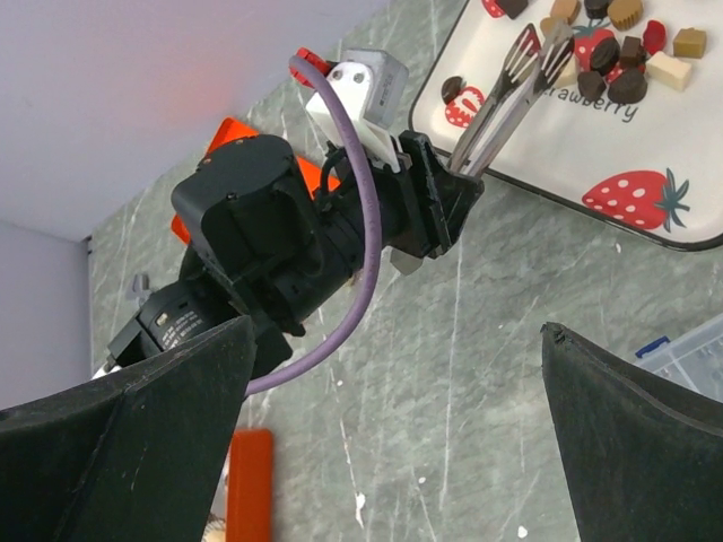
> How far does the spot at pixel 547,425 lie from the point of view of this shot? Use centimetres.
about 42.1 centimetres
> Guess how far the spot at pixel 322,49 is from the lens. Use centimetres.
about 69.3 centimetres
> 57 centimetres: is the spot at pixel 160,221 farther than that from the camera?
yes
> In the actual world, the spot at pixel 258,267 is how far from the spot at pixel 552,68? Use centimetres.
about 32.2 centimetres
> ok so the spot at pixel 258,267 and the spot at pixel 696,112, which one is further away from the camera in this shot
the spot at pixel 696,112
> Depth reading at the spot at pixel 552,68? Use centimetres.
about 42.3 centimetres
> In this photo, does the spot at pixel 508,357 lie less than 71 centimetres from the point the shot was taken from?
yes
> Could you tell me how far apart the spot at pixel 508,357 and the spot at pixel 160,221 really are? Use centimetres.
about 63.8 centimetres
